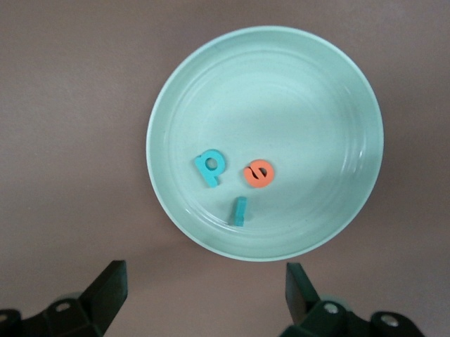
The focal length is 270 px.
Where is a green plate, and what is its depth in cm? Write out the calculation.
Position in the image: (302, 105)
Opposite edges: (157, 197), (372, 90)
Apparent span = sqrt((372 - 157)^2 + (197 - 90)^2) = 240 px
Real span: about 19.6 cm
Depth = focal length * real span / apparent span = 270 * 19.6 / 240 = 22.1 cm
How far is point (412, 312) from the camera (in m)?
0.300
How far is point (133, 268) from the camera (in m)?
0.277
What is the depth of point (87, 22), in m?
0.222
